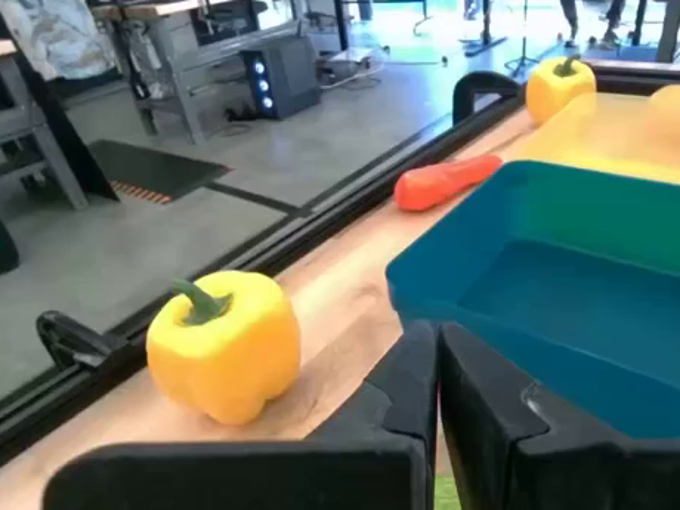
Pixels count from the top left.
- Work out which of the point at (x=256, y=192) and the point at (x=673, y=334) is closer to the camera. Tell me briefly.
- The point at (x=673, y=334), I think.
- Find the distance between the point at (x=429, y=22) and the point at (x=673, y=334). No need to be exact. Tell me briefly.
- My estimate is 19 feet.
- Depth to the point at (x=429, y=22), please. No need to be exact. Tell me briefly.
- Its depth is about 17 feet.
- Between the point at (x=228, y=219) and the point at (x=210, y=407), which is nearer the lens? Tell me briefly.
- The closer one is the point at (x=210, y=407).
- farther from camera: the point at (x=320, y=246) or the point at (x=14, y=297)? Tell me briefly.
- Farther: the point at (x=14, y=297)
